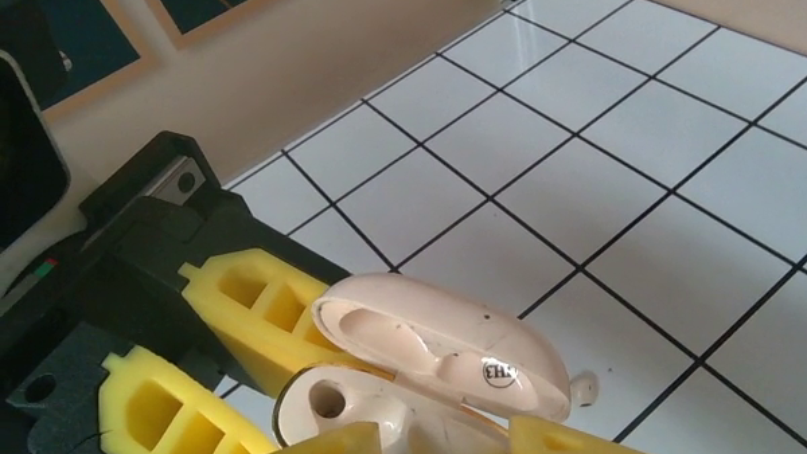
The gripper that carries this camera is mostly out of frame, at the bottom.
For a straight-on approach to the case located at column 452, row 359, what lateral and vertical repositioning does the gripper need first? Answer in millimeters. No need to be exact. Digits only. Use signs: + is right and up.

2, 4

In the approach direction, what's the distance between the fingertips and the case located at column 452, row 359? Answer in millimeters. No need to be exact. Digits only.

20

